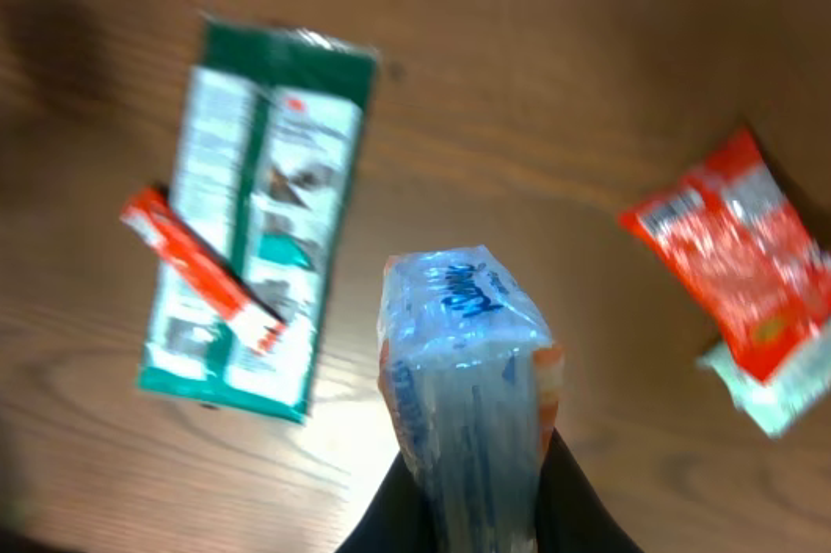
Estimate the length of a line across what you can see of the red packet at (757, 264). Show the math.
Actual span ~ 14.9 cm
Opposite edges: (680, 179), (818, 330)
Apparent span = sqrt((818 - 680)**2 + (330 - 179)**2) = 205 px
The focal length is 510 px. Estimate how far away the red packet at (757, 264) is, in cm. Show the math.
Depth = focal length * actual span / apparent span = 510 * 14.9 / 205 = 37.1 cm
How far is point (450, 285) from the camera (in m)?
0.087
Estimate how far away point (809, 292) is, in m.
0.351
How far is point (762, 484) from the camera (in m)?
0.419
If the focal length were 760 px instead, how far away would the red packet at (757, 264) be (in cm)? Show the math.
Depth = focal length * actual span / apparent span = 760 * 14.9 / 205 = 55.2 cm
